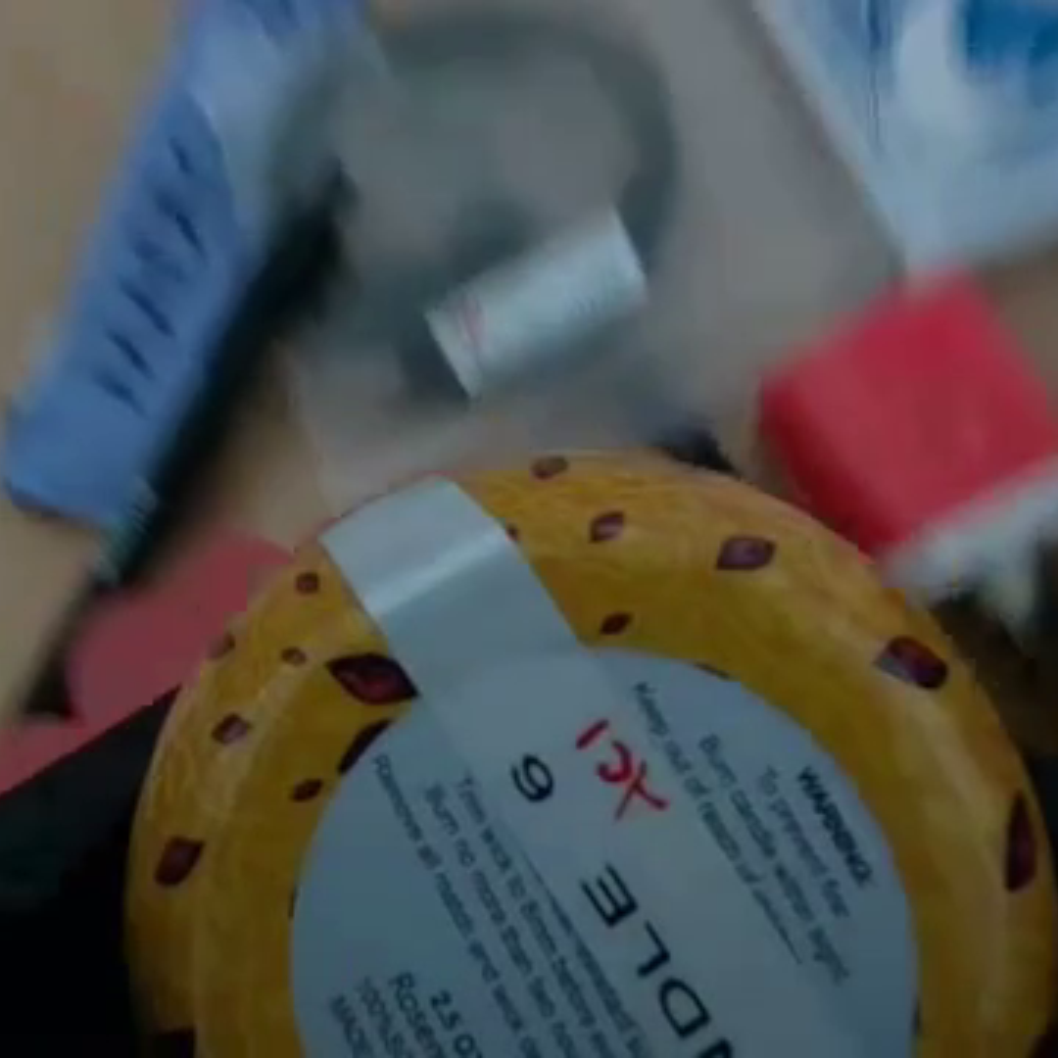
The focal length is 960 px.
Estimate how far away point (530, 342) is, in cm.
16.3
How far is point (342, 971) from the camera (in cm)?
5.7
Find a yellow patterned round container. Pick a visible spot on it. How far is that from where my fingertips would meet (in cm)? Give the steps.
Where the fingertips would meet: at (537, 695), depth ~ 10.9 cm
Yellow patterned round container: at (583, 794), depth ~ 5.6 cm
Forward = object depth - fingertip depth = 5.6 - 10.9 = -5.3 cm
Right of the fingertips ~ -0.2 cm
Down from the fingertips ~ -0.3 cm
Total distance = sqrt(forward**2 + right**2 + down**2) = sqrt((-5.3)**2 + (-0.2)**2 + (-0.3)**2) = 5.3 cm
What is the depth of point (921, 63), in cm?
15.6
